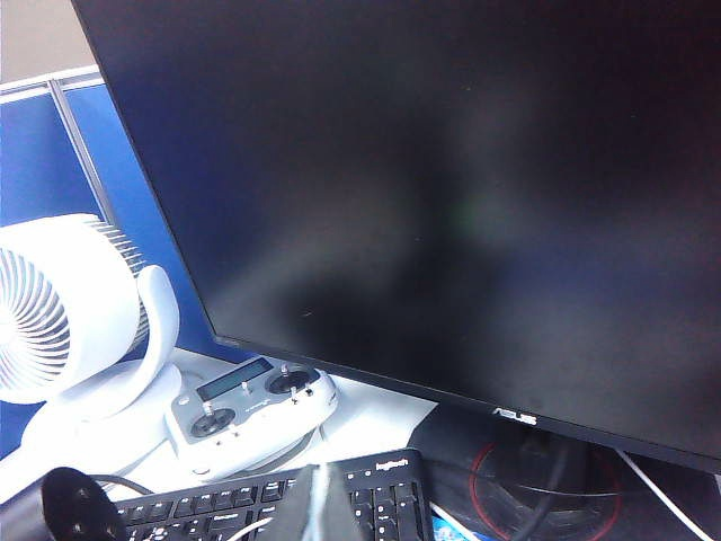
Which is nearer in depth, the keyboard at (x=385, y=503) or the big dark monitor at (x=451, y=192)?
[A] the big dark monitor
[B] the keyboard
=> A
What's the distance from my viewpoint to the white controller at (x=249, y=413)?
[A] 53.5 centimetres
[B] 80.3 centimetres
=> A
What is the direct line distance between the big dark monitor at (x=451, y=192) and the white controller at (x=249, y=413)?
[A] 8.9 centimetres
[B] 4.5 centimetres
[C] 36.0 centimetres
[D] 17.9 centimetres
=> C
So which is further, the spot at pixel (x=341, y=428) or the spot at pixel (x=664, y=60)?
[A] the spot at pixel (x=341, y=428)
[B] the spot at pixel (x=664, y=60)
=> A
Depth estimate for the white fan at (x=68, y=316), please.
[A] 78.8 centimetres
[B] 53.8 centimetres
[C] 115.4 centimetres
=> B
What's the distance from my viewpoint to the spot at pixel (x=89, y=109)?
[A] 103.5 centimetres
[B] 69.3 centimetres
=> B
